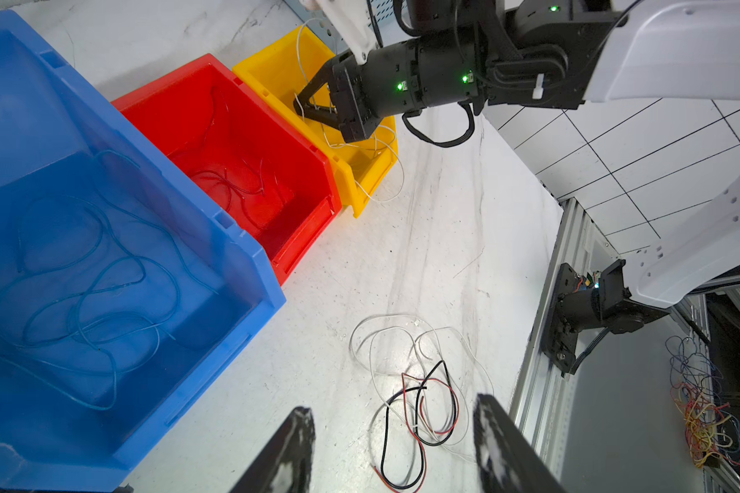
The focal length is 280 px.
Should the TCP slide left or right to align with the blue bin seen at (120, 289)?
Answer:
Left
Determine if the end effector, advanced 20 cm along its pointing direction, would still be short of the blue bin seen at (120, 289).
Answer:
No
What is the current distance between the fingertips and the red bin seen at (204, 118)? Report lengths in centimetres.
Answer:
Approximately 31.5 cm
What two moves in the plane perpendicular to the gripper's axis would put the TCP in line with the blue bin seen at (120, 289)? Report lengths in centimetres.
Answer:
Left by 21.8 cm, then down by 4.5 cm
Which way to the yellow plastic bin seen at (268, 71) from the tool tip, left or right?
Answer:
Left
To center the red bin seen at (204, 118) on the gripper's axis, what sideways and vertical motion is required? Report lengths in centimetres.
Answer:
Left by 17.5 cm, then up by 7.3 cm
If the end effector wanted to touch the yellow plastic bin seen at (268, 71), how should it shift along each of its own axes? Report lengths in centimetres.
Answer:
Left by 11.1 cm, then up by 11.4 cm, then forward by 27.8 cm
